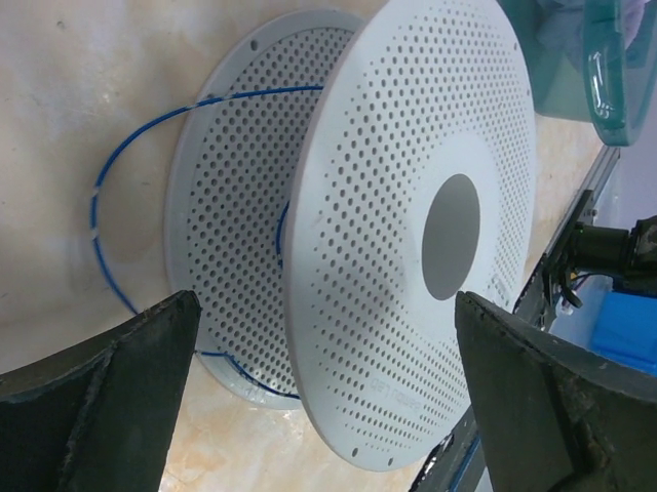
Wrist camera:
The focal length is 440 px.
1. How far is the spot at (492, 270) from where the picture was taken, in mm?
about 228 millimetres
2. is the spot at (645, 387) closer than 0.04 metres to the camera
nope
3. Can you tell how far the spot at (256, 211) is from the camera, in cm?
about 19.1 centimetres
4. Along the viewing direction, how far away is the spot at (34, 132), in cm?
about 12.5 centimetres
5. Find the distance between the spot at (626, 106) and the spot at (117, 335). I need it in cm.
about 38.7 centimetres
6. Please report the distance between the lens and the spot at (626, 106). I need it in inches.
about 13.3 inches
